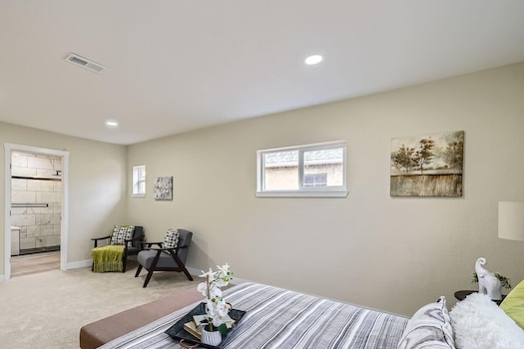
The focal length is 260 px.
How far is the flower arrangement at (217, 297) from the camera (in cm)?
140.9
